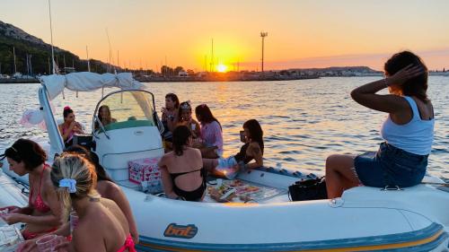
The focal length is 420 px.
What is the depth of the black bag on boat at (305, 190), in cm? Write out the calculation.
Edges: (288, 193), (326, 187)
Physical size ≈ 35.4 cm
Size in pixels = sqrt((326 - 288)^2 + (193 - 187)^2) = 38 px
Distance from the camera = focal length * physical size / size in pixels = 420 * 35.4 / 38 = 391.3 cm
